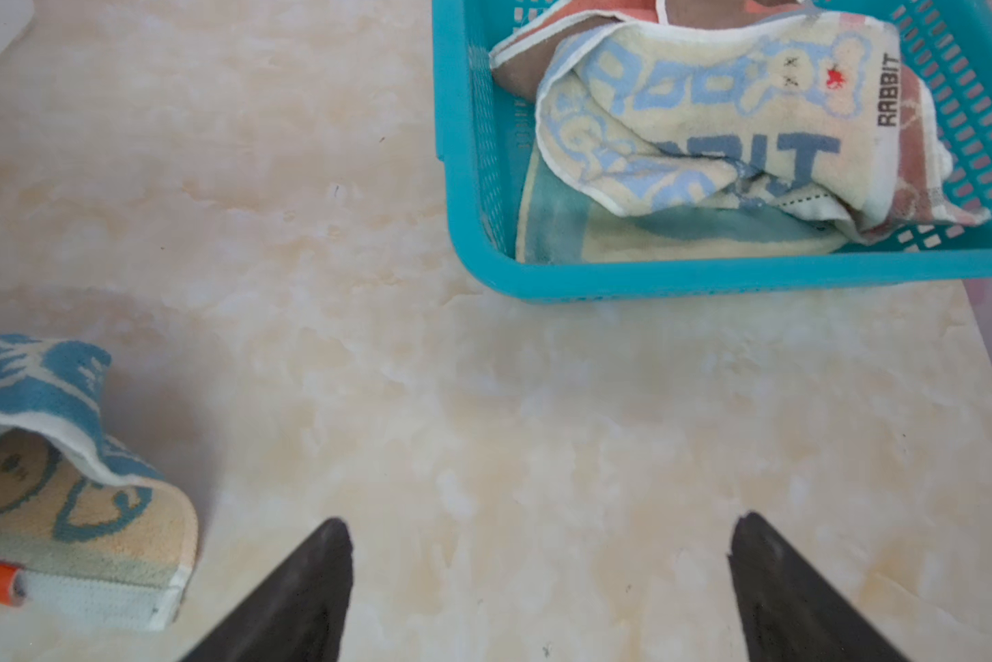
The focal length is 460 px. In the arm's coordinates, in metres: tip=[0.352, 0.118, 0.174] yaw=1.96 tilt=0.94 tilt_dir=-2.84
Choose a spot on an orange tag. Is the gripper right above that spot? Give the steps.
Orange tag: pixel (3, 591)
Going straight down, the gripper lands at: (495, 533)
Error right in the picture ≈ -0.205 m
Error up in the picture ≈ -0.020 m
Picture right, in the arm's axes = (cos(yaw), sin(yaw)) = (cos(1.96), sin(1.96)) = (-0.379, 0.925)
Picture up, in the arm's axes = (-sin(yaw), cos(yaw)) = (-0.925, -0.379)
Move = error right * picture right + error up * picture up = -0.205 * (-0.379, 0.925) + (-0.020) * (-0.925, -0.379) = (0.096, -0.182) m
Target = tip + move = (0.352, 0.118) + (0.096, -0.182) = (0.448, -0.064) m
Length of the move = sqrt(0.096^2 + (-0.182)^2) = 0.206 m
Lined up (within 0.02 m)? 0.206 >= 0.02, so no
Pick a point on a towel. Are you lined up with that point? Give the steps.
Towel: pixel (717, 96)
Going straight down, the gripper lands at: (495, 533)
Error right in the picture ≈ 0.129 m
Error up in the picture ≈ 0.232 m
Picture right, in the arm's axes = (cos(yaw), sin(yaw)) = (cos(1.96), sin(1.96)) = (-0.379, 0.925)
Picture up, in the arm's axes = (-sin(yaw), cos(yaw)) = (-0.925, -0.379)
Move = error right * picture right + error up * picture up = 0.129 * (-0.379, 0.925) + 0.232 * (-0.925, -0.379) = (-0.263, 0.031) m
Target = tip + move = (0.352, 0.118) + (-0.263, 0.031) = (0.089, 0.149) m
Length of the move = sqrt((-0.263)^2 + 0.031^2) = 0.265 m
Lined up (within 0.02 m)? 0.265 >= 0.02, so no
